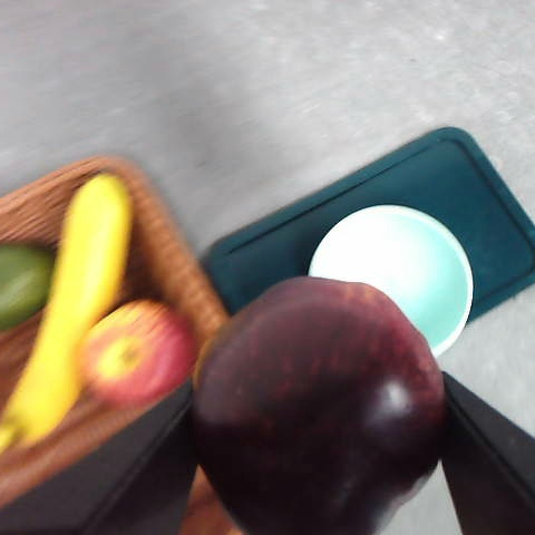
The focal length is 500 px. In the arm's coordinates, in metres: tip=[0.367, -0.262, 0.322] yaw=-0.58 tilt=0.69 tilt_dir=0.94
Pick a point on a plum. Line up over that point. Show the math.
Plum: at (319, 420)
Spot straight below the gripper: (324, 389)
Gap right in the image: about -0.003 m
Gap up in the image: about -0.008 m
Image right, in the arm's axes = (cos(yaw), sin(yaw)) = (cos(-0.58), sin(-0.58)) = (0.836, -0.548)
Image up, in the arm's axes = (-sin(yaw), cos(yaw)) = (0.548, 0.836)
Move = gap right * image right + gap up * image up = -0.003 * (0.836, -0.548) + (-0.008) * (0.548, 0.836) = (-0.007, -0.005) m
Target = tip + move = (0.367, -0.262) + (-0.007, -0.005) = (0.360, -0.267) m
Length of the move = sqrt((-0.007)^2 + (-0.005)^2) = 0.009 m
Lined up before the move (within 0.02 m)? 0.009 < 0.02, so yes
